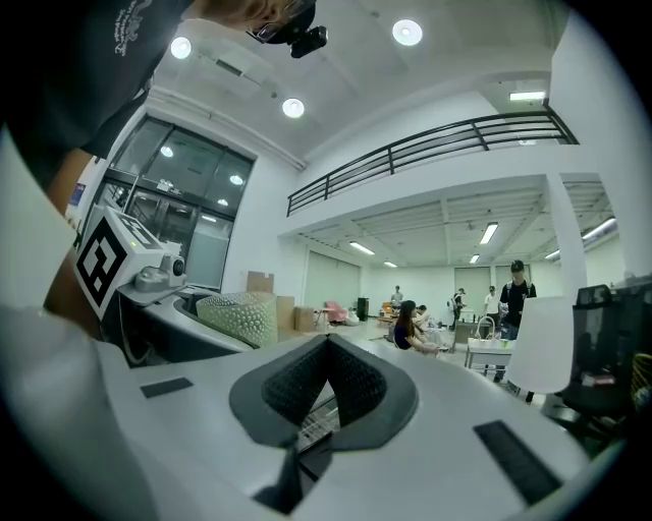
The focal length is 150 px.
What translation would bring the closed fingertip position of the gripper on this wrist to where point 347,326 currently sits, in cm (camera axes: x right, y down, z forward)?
(71.2, 229.4, 497.8)

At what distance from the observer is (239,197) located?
3671mm

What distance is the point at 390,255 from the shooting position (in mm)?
5147

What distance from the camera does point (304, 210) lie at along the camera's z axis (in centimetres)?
352.0

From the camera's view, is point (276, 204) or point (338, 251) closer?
point (276, 204)

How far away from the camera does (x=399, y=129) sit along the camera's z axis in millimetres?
2335

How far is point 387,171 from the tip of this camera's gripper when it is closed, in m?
2.935

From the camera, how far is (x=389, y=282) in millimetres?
6384

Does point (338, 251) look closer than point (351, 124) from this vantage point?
No

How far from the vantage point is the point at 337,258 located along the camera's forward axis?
5.868 m

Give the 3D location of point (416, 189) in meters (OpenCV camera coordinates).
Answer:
(1.197, -0.937, 1.816)

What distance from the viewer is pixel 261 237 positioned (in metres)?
3.781

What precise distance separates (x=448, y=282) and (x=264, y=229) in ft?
21.316

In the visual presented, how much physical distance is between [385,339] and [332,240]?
322.2 cm

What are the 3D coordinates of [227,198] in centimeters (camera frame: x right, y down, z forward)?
(-258.7, -155.6, 343.5)

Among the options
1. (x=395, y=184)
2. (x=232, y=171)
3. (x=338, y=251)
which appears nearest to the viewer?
(x=395, y=184)

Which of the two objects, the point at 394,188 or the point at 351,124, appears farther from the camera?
the point at 351,124

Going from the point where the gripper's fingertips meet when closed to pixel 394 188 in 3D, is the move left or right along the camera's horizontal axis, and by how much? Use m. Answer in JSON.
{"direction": "right", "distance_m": 0.986}

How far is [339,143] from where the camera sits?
11.564ft

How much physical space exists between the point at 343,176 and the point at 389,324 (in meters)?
5.331

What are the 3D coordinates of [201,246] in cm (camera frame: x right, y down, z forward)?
(-291.0, -28.0, 296.1)

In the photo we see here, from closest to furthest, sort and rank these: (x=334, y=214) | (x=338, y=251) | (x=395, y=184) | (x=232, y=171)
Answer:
(x=395, y=184)
(x=334, y=214)
(x=232, y=171)
(x=338, y=251)

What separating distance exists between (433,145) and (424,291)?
5.155m

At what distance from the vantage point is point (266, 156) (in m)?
3.892

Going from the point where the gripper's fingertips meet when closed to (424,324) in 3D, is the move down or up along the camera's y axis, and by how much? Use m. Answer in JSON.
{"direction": "down", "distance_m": 1.312}

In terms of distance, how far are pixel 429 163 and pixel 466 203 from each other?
93.6 cm

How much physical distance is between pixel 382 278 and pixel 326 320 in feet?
11.041
